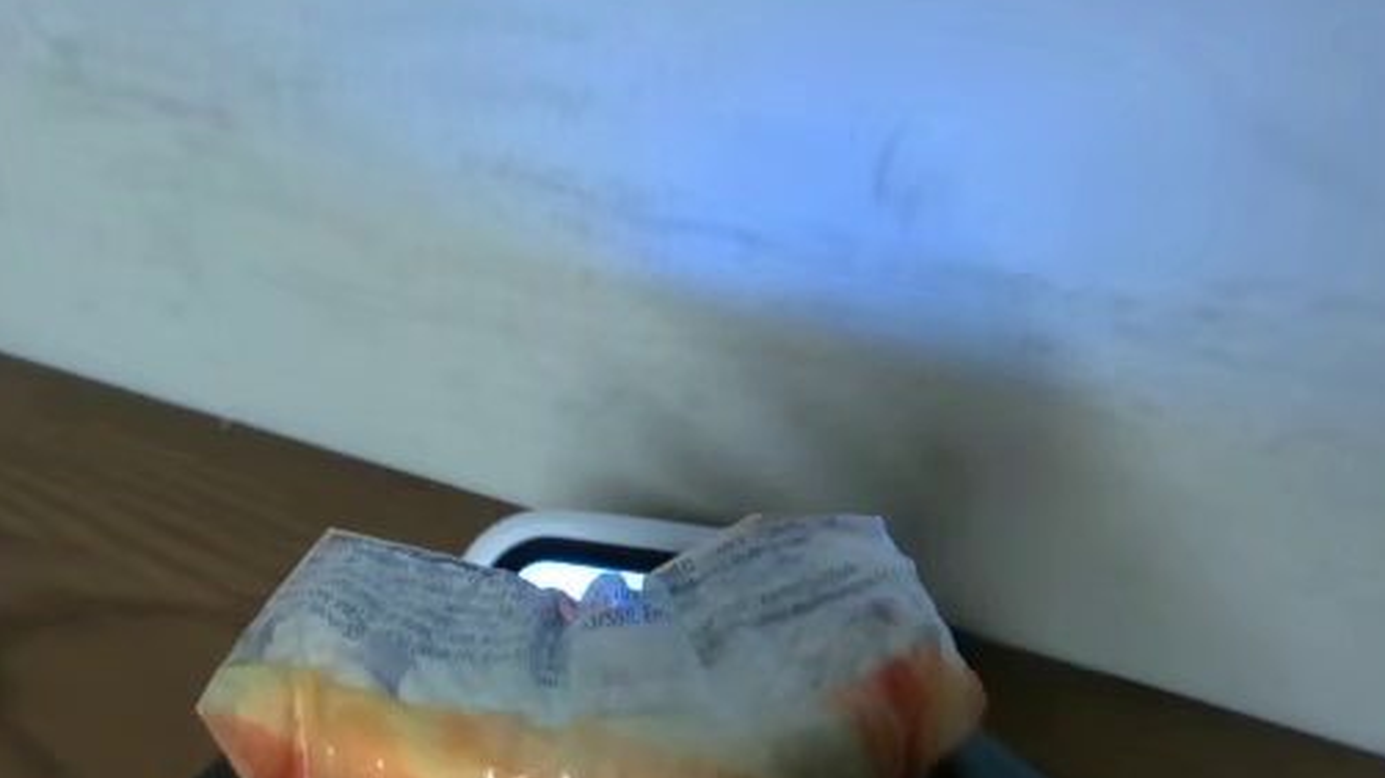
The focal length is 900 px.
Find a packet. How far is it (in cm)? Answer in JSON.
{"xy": [514, 749], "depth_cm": 6.3}
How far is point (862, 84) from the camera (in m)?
0.17
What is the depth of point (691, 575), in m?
0.08
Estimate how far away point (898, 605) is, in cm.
7.4
